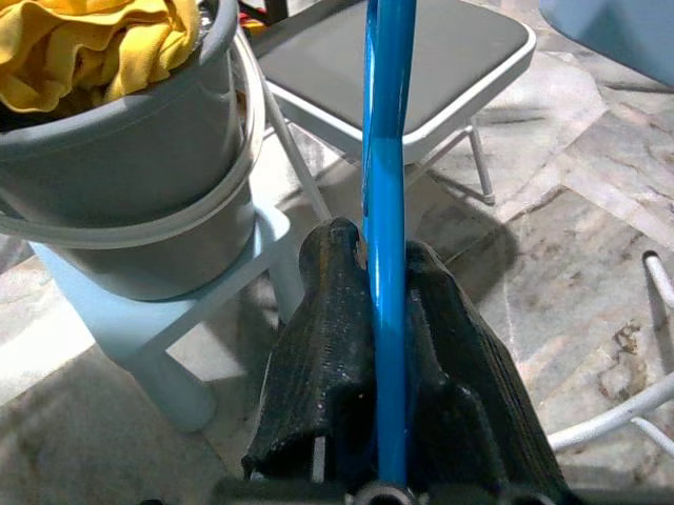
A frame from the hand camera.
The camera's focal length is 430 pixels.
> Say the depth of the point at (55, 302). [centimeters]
88.8 centimeters.
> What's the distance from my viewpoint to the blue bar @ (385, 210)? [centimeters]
Roughly 7.1 centimeters.
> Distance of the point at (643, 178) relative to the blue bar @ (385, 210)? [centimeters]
roughly 120.9 centimeters
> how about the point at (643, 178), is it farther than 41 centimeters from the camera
yes
